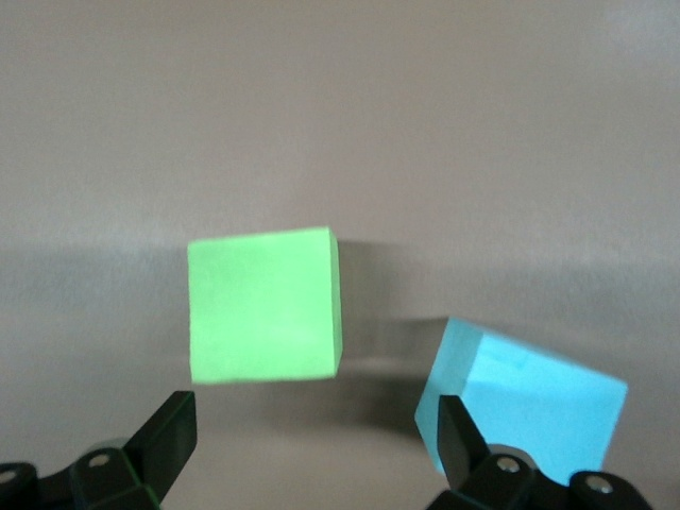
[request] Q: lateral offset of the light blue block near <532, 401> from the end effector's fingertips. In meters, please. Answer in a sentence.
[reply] The sideways correction needed to align the end effector with the light blue block near <532, 401> is 0.085 m right.
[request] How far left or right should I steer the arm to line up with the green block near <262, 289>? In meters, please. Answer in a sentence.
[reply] The left-right offset of the green block near <262, 289> with respect to the end effector is 0.022 m left.
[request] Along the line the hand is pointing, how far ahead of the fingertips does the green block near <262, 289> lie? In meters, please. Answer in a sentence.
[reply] The remaining forward travel before the fingers are even with the green block near <262, 289> is 0.007 m.
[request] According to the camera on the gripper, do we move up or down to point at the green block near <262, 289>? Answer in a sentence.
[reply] In the camera picture, the jaws need to travel toward the green block near <262, 289> by going up.
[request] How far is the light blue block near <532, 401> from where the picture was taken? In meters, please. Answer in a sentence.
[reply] The z-distance from the camera to the light blue block near <532, 401> is 0.161 m.
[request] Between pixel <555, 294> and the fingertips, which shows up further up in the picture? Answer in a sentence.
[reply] In the picture, pixel <555, 294> appears further up.
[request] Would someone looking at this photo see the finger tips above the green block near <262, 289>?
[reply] No.
